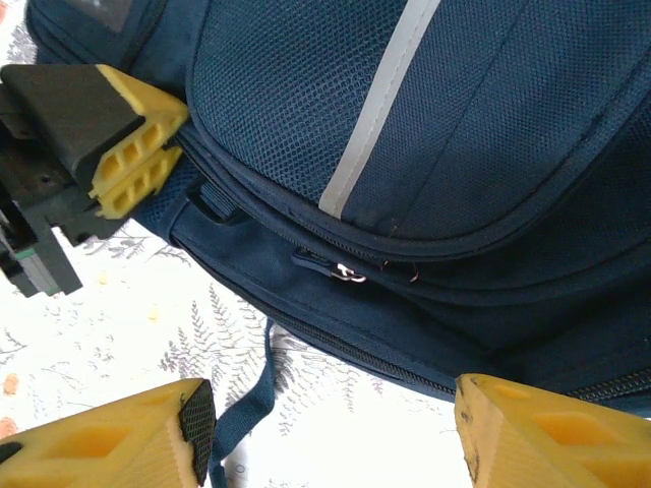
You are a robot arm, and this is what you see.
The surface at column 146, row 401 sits 0.078 meters from the camera.
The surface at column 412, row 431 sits 0.199 meters from the camera.
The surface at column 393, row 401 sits 0.204 meters from the camera.
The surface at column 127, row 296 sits 0.286 meters from the camera.
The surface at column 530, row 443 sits 0.061 meters from the camera.
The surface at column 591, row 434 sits 0.068 meters from the camera.
